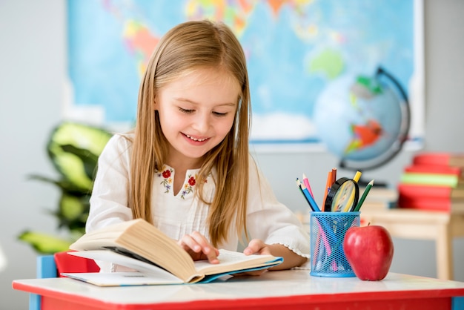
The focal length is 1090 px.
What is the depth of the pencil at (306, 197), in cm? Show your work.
Opposite edges: (296, 178), (313, 211)
True size parallel to the image plane: about 5.8 cm
Apparent size = sqrt((313 - 296)^2 + (211 - 178)^2) = 37 px
Distance from the camera = focal length * true size / apparent size = 1090 * 5.8 / 37 = 170.9 cm
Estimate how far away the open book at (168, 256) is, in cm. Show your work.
Opposite edges: (71, 255), (273, 256)
True size parallel to the image plane: about 28.0 cm
Apparent size = sqrt((273 - 71)^2 + (256 - 255)^2) = 202 px
Distance from the camera = focal length * true size / apparent size = 1090 * 28.0 / 202 = 151.1 cm
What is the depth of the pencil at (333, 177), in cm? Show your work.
Opposite edges: (332, 168), (332, 185)
True size parallel to the image plane: about 2.7 cm
Apparent size = 185 - 168 = 17 px
Distance from the camera = focal length * true size / apparent size = 1090 * 2.7 / 17 = 173.1 cm
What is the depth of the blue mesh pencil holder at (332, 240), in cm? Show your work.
Opposite edges: (335, 212), (335, 277)
True size parallel to the image plane: about 10.0 cm
Apparent size = 277 - 212 = 65 px
Distance from the camera = focal length * true size / apparent size = 1090 * 10.0 / 65 = 167.7 cm
